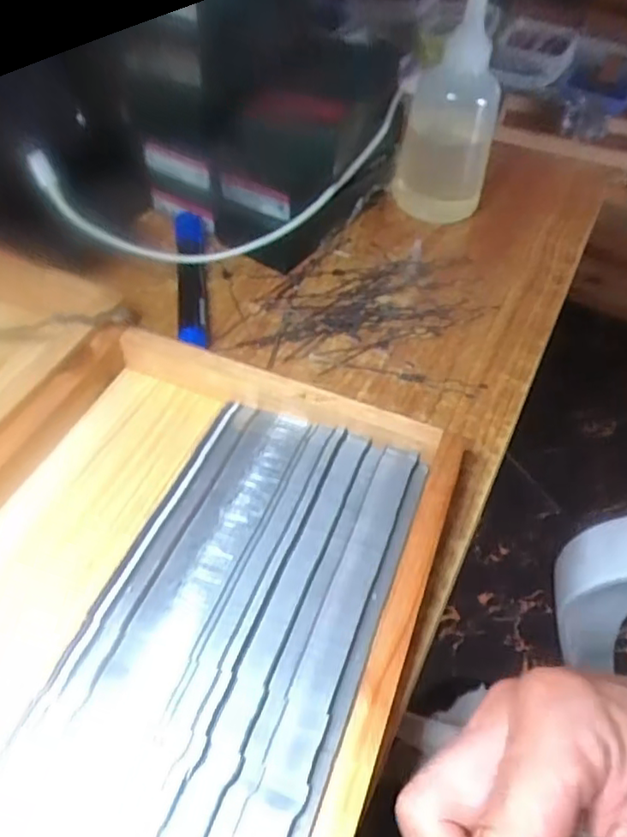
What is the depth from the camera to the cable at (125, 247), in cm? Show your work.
Edge pixels: (26, 167), (413, 88)
Actual size across the view ~ 24.3 cm
Size in the image = sqrt((413 - 26)**2 + (167 - 88)**2) = 395 px
Focal length ~ 630 px
Distance from the camera = focal length * actual size / size in the image = 630 * 24.3 / 395 = 38.8 cm
